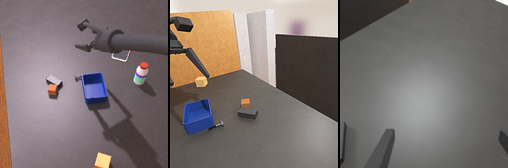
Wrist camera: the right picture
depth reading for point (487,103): 41 cm
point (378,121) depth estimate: 30 cm
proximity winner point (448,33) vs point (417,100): point (417,100)
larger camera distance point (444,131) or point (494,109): point (494,109)
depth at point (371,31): 49 cm
